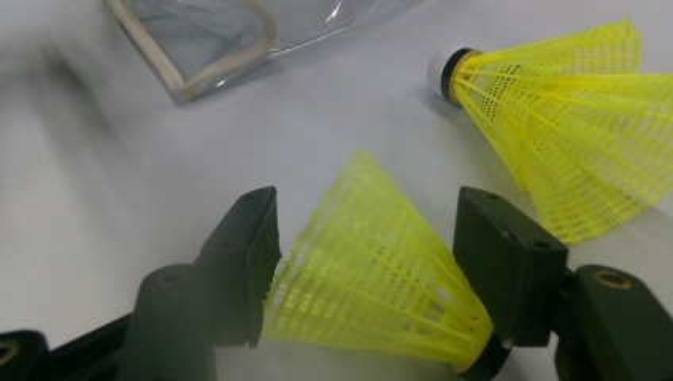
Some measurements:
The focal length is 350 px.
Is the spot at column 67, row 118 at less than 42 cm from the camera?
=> yep
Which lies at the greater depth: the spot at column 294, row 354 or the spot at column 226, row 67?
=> My answer is the spot at column 226, row 67.
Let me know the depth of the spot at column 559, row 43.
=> Maybe 12.5 cm.
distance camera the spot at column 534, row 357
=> Somewhere near 10.9 cm.
